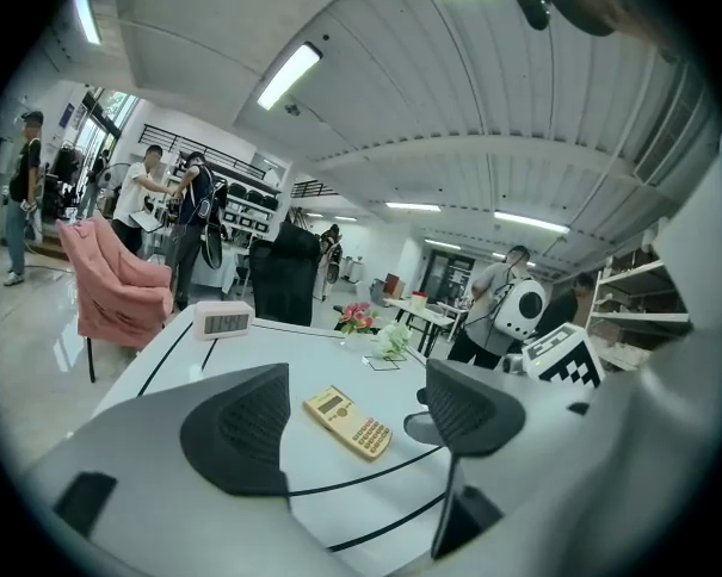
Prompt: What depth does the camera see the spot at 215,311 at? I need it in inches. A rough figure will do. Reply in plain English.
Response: The distance between the lens and the spot at 215,311 is 13 in.

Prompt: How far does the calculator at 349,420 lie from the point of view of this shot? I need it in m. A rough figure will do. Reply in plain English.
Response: Seen from the camera, the calculator at 349,420 lies at a depth of 0.26 m.

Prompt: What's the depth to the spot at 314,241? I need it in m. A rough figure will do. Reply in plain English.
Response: Relative to the camera, the spot at 314,241 sits at a depth of 1.10 m.

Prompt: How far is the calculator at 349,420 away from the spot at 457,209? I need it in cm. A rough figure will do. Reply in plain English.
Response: Taking depth into account, the calculator at 349,420 and the spot at 457,209 are 437 cm apart.

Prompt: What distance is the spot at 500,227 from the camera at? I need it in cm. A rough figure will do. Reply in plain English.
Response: The depth of the spot at 500,227 is 344 cm.

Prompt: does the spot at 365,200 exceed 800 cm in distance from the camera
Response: No

